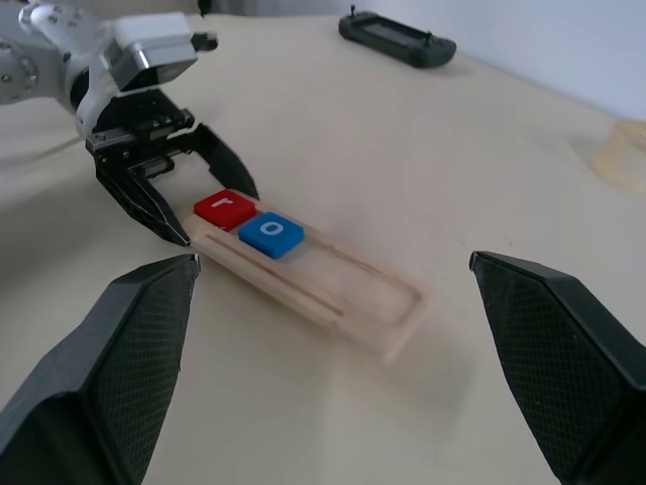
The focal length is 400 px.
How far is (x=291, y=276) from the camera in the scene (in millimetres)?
241

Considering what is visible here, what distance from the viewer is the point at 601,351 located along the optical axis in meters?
0.060

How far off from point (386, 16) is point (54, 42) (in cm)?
65.9

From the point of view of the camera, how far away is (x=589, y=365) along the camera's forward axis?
0.062 m

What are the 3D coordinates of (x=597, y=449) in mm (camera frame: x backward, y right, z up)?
(-60, 43, -32)

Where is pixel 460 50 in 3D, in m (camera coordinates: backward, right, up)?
(-0.691, 0.252, 0.337)

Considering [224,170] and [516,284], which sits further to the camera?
[224,170]

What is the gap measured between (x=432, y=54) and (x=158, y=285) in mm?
648

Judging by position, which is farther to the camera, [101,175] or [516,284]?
[101,175]

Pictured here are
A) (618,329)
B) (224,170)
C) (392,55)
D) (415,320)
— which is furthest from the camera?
(392,55)

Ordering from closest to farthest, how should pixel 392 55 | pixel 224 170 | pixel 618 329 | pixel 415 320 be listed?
pixel 618 329 < pixel 415 320 < pixel 224 170 < pixel 392 55

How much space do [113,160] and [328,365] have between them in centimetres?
19.7

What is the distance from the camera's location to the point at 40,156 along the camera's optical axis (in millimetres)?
358

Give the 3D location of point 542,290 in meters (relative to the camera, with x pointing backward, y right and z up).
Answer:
(-0.072, 0.041, -0.009)

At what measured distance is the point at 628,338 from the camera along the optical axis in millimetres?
61

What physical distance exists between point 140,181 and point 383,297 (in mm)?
178

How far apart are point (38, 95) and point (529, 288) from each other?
1.101ft

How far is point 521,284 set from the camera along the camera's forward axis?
0.262 ft

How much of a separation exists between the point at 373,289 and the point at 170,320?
17.3cm

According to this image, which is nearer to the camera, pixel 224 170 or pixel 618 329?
pixel 618 329

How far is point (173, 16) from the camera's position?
225 mm

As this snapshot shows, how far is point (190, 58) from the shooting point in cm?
22.9

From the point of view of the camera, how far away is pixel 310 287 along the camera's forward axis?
0.236m
